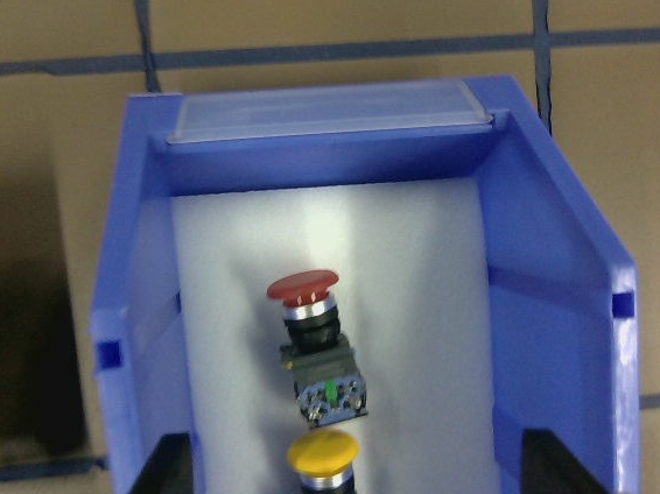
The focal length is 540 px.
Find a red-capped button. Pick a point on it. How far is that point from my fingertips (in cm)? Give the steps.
Where the fingertips would meet: pixel (354, 445), depth ≈ 16.0 cm
Red-capped button: pixel (302, 289), depth ≈ 26.5 cm
Ahead = object depth - fingertip depth = 26.5 - 16.0 = 10.5 cm
Right of the fingertips ≈ -1.7 cm
Down from the fingertips ≈ -3.9 cm
Distance = √(ahead² + right² + down²) = √(10.5² + (-1.7)² + (-3.9)²) = 11.3 cm
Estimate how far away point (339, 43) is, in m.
0.319
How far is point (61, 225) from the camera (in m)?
0.315
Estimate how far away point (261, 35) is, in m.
0.314
